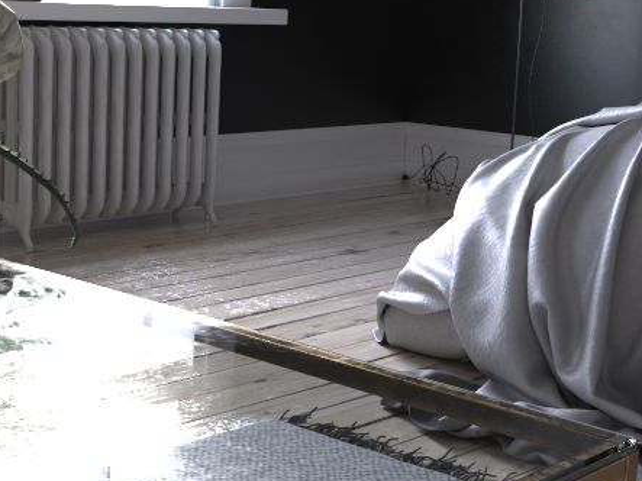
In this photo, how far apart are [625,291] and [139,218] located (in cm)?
286

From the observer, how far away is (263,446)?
1.13 meters

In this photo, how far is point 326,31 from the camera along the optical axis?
251 inches

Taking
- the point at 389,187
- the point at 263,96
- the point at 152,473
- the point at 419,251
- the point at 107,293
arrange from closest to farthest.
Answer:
the point at 152,473 → the point at 107,293 → the point at 419,251 → the point at 263,96 → the point at 389,187

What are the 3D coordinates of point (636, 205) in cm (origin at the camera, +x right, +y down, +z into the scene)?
(76, -9, 314)

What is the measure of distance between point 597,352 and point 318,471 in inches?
77.3

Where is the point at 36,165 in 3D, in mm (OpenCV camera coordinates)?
(-1097, -288, 4902)

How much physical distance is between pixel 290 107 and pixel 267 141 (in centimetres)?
24

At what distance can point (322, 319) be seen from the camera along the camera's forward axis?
12.9 ft

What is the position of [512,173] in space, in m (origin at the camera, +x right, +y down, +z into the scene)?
(0.50, -0.18, 3.42)

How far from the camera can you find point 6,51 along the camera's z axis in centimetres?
295

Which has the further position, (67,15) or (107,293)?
(67,15)

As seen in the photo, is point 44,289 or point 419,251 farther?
point 419,251

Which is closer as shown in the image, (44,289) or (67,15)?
(44,289)

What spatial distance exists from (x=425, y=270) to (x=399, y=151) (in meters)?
3.60

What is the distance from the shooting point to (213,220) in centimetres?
541

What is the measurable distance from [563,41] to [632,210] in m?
3.33

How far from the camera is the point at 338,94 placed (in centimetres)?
652

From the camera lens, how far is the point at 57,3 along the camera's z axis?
186 inches

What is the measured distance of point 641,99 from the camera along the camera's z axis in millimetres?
6089

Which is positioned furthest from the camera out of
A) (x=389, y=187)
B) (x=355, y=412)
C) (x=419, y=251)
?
(x=389, y=187)

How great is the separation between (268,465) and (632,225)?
219 centimetres

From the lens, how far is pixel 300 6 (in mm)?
6205
